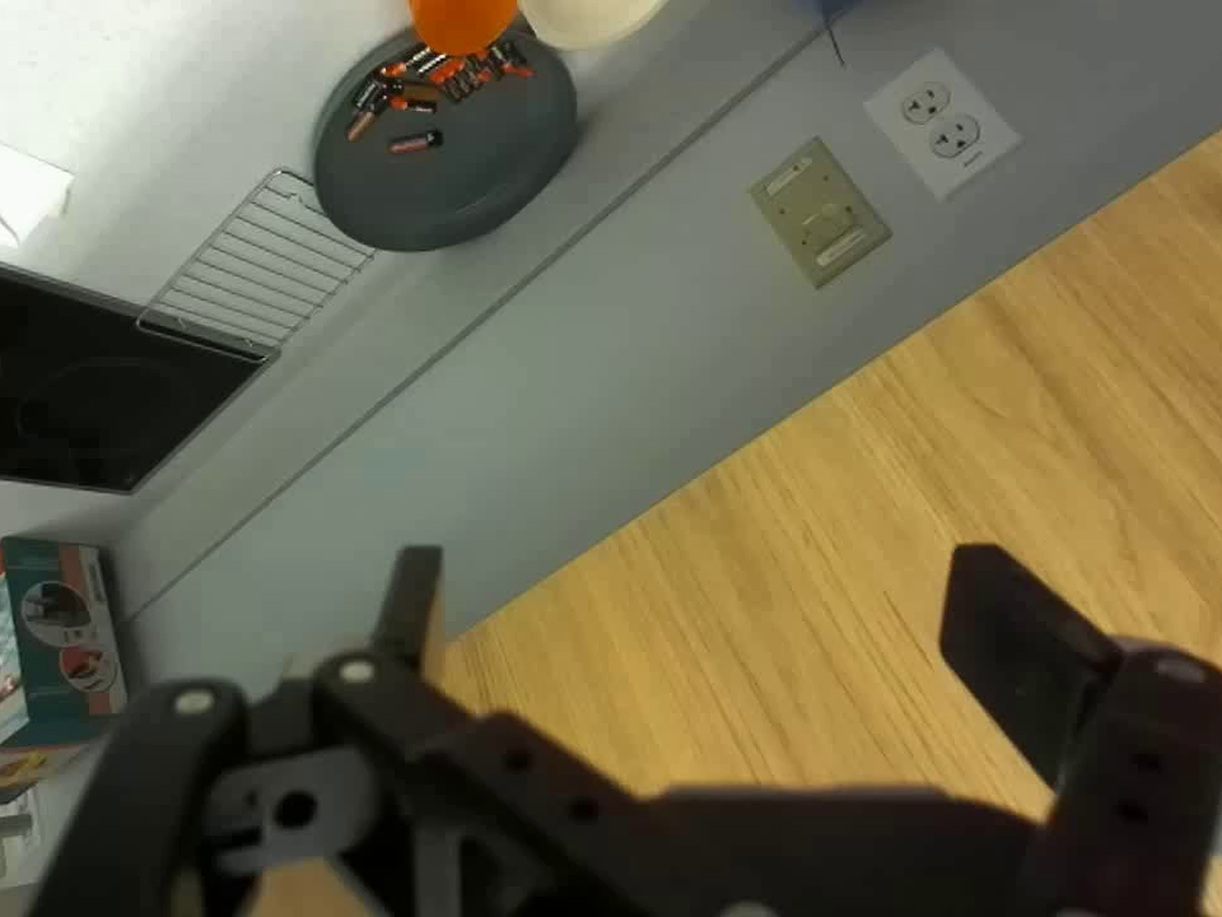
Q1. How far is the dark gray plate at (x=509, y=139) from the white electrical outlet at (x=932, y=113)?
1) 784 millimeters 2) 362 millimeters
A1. 2)

